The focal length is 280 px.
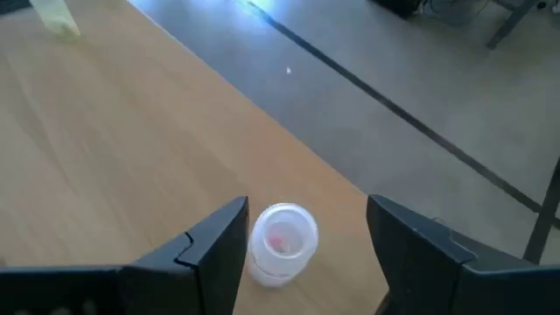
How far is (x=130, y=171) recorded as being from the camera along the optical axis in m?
0.202

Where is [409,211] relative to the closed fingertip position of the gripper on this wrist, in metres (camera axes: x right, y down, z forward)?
(0.028, -0.002, -0.019)

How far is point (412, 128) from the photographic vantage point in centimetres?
164.0

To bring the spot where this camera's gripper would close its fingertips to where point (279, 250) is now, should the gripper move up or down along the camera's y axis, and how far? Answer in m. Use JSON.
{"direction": "down", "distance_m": 0.028}

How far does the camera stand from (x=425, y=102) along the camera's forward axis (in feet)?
5.849

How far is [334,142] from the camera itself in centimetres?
149.0

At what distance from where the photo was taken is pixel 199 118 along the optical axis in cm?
23.8

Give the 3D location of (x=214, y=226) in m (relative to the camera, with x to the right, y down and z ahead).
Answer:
(-0.020, 0.019, 0.078)

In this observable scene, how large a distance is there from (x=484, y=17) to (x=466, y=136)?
1553mm

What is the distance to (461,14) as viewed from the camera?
8.089 ft

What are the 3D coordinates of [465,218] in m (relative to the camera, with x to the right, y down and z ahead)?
(0.874, 0.293, 1.376)

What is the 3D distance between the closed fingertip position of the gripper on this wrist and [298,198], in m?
0.106

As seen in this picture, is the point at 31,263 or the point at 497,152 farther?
the point at 497,152

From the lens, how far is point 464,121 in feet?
5.731

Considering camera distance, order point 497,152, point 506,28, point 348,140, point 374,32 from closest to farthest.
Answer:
point 348,140
point 497,152
point 374,32
point 506,28

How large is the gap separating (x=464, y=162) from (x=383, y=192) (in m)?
0.569

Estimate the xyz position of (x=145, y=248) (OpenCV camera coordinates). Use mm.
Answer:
(-89, 56, 178)

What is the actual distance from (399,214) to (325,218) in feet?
0.415

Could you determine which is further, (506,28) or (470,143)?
(506,28)

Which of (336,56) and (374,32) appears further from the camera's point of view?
(374,32)

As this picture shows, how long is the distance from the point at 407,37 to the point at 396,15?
0.928 ft

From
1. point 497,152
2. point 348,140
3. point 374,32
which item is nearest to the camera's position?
point 348,140

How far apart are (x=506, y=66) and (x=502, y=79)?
19.5 cm

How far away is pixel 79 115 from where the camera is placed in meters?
0.219

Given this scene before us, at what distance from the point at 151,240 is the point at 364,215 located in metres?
0.150

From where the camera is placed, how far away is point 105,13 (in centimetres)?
28.8

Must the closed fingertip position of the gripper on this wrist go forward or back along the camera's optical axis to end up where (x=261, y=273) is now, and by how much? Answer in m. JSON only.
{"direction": "forward", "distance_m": 0.065}
